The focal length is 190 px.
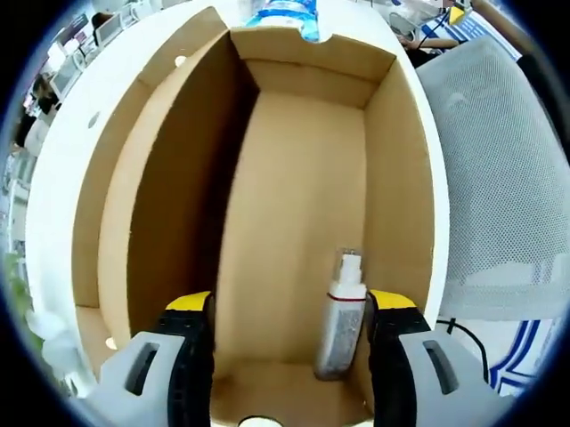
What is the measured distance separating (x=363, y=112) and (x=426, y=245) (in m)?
0.173

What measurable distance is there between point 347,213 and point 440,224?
0.133 metres

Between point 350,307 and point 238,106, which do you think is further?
point 238,106

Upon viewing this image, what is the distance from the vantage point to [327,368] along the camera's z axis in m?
0.114

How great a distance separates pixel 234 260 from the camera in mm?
152

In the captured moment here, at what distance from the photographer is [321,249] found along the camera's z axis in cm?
16.1

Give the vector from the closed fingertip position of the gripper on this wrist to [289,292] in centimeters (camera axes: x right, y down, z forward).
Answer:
(0.0, 1.9, 2.8)

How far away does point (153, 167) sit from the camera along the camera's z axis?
7.9cm

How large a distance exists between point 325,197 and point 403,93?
0.379 ft

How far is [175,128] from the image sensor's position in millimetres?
89

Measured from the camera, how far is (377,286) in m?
0.124

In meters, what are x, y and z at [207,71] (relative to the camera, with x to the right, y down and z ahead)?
(-0.063, -0.103, 0.100)

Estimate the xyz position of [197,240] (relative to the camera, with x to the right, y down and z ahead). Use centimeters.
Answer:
(-7.8, 2.4, 13.9)

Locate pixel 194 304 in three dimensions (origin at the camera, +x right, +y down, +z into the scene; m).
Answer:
(-0.053, 0.050, 0.083)

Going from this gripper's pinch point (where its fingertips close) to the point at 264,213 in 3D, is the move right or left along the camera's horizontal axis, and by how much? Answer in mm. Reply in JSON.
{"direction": "left", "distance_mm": 21}

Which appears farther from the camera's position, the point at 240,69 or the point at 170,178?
the point at 240,69

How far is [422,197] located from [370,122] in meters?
0.121

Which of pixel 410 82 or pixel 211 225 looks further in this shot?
pixel 211 225

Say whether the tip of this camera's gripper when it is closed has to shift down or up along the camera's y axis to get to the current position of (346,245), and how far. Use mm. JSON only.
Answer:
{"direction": "up", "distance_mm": 20}

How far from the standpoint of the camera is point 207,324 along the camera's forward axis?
0.073m

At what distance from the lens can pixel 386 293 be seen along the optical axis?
0.319 ft

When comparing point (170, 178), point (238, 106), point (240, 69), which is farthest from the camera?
point (238, 106)

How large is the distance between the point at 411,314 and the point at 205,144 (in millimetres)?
178

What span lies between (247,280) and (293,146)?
0.130 metres

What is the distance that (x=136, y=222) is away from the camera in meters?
0.071

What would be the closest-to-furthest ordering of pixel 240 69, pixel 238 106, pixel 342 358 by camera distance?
1. pixel 342 358
2. pixel 240 69
3. pixel 238 106

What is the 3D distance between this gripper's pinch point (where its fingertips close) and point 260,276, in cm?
3.7
